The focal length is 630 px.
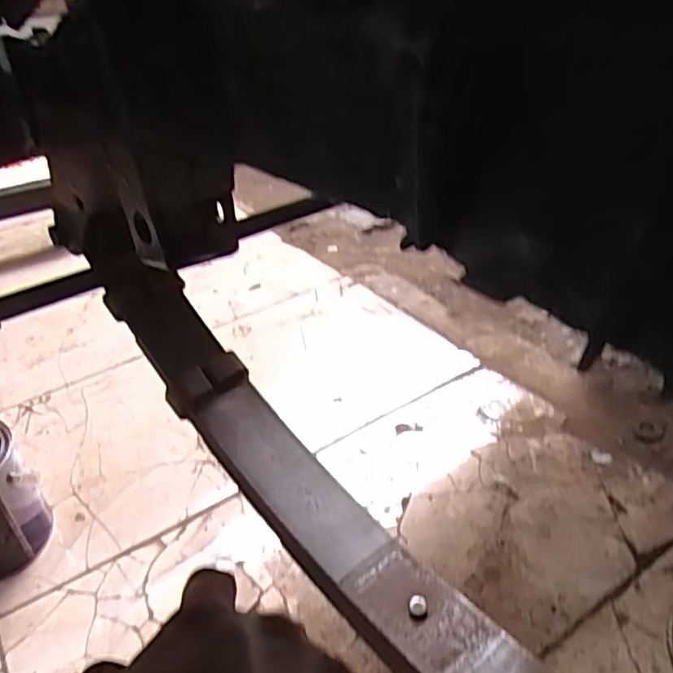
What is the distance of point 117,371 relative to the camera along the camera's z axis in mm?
1076

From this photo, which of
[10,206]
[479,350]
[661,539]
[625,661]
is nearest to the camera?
[625,661]

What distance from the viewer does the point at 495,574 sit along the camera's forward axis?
734 mm

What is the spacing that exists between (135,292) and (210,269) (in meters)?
0.775

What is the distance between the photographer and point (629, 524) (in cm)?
77.5

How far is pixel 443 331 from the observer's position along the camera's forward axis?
1140 millimetres

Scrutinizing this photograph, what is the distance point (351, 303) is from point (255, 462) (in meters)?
0.767

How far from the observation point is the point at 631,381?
0.975 meters

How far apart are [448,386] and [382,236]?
46.5cm

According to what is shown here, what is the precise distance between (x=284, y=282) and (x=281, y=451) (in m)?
0.845

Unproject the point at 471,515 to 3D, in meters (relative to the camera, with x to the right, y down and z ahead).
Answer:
(0.175, 0.232, 0.810)

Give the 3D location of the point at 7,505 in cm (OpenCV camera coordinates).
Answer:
(-38.1, 19.6, 71.8)

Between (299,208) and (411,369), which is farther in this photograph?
(411,369)

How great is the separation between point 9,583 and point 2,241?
933 millimetres

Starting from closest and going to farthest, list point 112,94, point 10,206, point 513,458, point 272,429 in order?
point 112,94 → point 272,429 → point 513,458 → point 10,206

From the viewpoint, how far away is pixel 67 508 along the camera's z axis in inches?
33.03

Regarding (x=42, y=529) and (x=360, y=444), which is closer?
(x=42, y=529)

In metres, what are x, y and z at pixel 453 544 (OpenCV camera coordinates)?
(0.144, 0.257, 0.770)

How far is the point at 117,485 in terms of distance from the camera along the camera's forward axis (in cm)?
87.2

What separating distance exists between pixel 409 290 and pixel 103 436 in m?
0.630

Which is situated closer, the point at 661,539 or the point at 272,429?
the point at 272,429

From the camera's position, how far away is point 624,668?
636 mm

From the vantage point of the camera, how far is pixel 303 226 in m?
1.444
